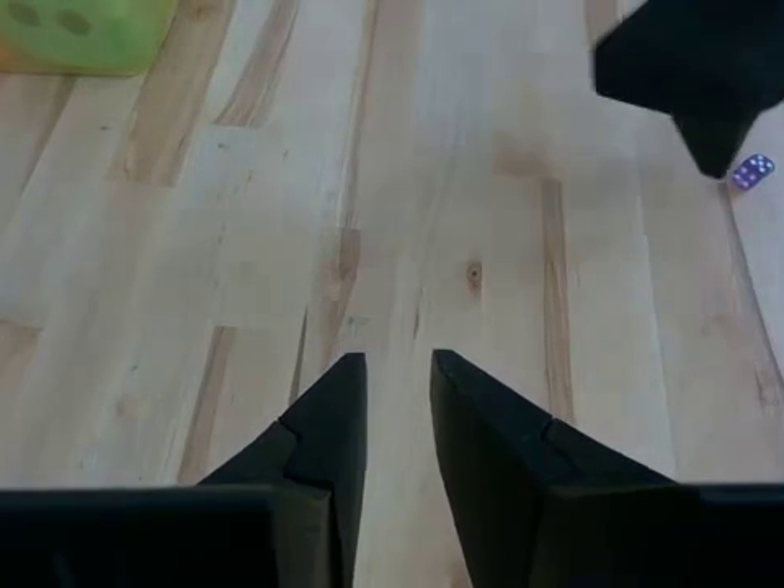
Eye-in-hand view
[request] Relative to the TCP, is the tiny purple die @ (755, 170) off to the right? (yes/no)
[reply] yes
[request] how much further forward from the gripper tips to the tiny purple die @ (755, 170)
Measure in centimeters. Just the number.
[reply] 19.8
